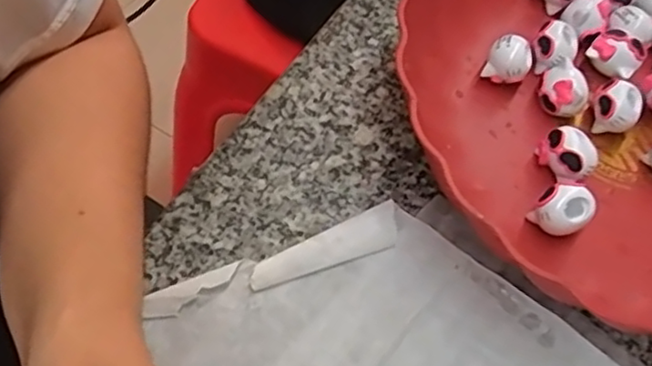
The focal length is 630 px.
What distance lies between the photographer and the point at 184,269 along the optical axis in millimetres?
264

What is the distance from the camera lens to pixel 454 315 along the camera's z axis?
0.27 meters

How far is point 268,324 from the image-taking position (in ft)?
0.83

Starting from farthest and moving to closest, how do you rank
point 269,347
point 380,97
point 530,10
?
point 530,10
point 380,97
point 269,347

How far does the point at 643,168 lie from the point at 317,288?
0.564 ft

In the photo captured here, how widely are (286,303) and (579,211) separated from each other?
0.435ft

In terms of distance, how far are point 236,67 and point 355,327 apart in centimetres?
47.0

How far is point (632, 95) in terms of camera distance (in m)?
0.31

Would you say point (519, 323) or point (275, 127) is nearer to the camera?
point (519, 323)

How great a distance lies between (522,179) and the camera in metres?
0.30

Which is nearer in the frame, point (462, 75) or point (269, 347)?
point (269, 347)

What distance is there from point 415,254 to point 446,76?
101 mm

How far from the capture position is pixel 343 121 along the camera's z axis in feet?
1.01

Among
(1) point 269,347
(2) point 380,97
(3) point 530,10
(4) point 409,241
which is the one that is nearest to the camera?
(1) point 269,347

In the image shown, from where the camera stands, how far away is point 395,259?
0.898 ft

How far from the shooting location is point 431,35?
0.32 m

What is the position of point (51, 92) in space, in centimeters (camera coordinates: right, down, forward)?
(-11.8, -3.9, 27.4)

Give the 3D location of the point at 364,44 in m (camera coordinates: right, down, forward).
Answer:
(0.020, -0.073, 0.333)

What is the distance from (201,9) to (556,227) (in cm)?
51.8

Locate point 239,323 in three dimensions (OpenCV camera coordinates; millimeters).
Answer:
(-34, 56, 254)

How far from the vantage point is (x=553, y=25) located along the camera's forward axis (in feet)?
1.05

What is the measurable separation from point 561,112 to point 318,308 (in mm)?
155

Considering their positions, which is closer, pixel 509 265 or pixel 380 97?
pixel 509 265
